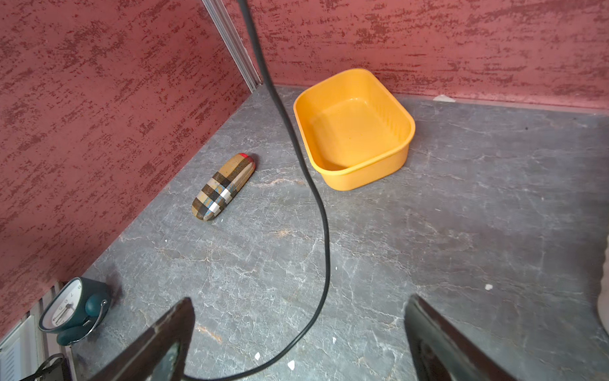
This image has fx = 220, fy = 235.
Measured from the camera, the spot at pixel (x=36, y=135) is 42 cm away.
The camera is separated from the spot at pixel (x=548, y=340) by 22 cm.
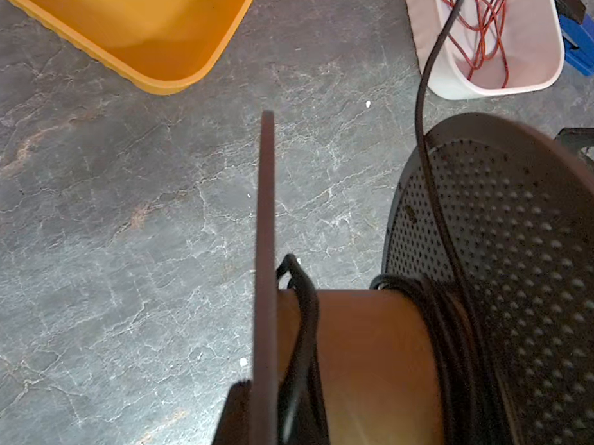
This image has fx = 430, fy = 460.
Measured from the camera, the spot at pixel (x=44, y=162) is 37 cm away.
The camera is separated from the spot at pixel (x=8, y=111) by 35 cm.
